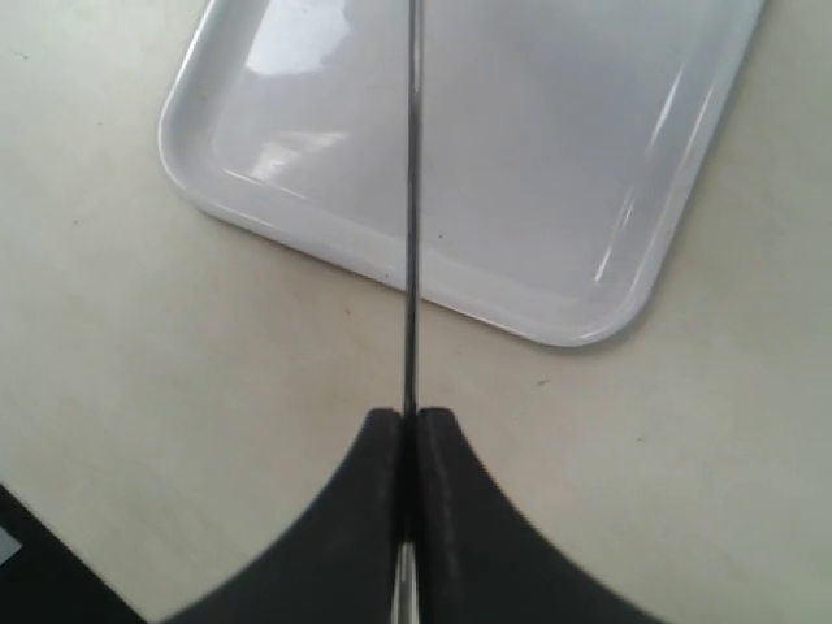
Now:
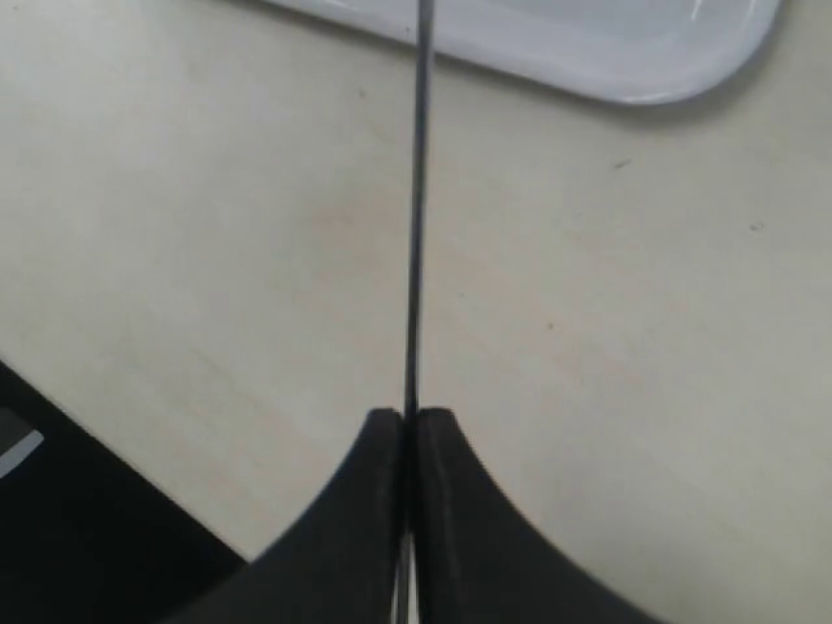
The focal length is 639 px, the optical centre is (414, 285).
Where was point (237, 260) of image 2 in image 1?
[238, 439]
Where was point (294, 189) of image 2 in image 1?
[289, 384]
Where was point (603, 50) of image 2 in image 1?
[530, 301]
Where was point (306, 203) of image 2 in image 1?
[297, 396]
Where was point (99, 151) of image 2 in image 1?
[132, 343]
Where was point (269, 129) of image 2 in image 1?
[273, 336]
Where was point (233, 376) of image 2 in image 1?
[226, 536]
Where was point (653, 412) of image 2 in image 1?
hidden
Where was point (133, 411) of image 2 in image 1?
[139, 562]
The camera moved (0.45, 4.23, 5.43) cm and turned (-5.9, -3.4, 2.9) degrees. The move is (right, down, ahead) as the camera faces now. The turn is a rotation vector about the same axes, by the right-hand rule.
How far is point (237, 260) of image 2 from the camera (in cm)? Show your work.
In image 1: (238, 439)
Lens distortion: small
With the camera's turn undone = (238, 439) rotated by (5.9, 3.4, -2.9) degrees = (287, 377)
Shift in y = 377 - 260 = 117 px
Pixels from centre = 377 - 285 = 92 px
Depth = (focal length * move down - pixels from centre * move ahead) / shift = (639 * 4.23 - 92 * 5.43) / 117 = (2702.97 - 499.56) / 117 = 2203.41 / 117 = 18.8 cm
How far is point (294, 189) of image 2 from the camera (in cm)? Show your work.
In image 1: (289, 384)
Lens distortion: small
With the camera's turn undone = (289, 384) rotated by (5.9, 3.4, -2.9) degrees = (333, 322)
Shift in y = 322 - 189 = 133 px
Pixels from centre = 322 - 285 = 37 px
Depth = (focal length * move down - pixels from centre * move ahead) / shift = (639 * 4.23 - 37 * 5.43) / 133 = (2702.97 - 200.91) / 133 = 2502.06 / 133 = 18.8 cm
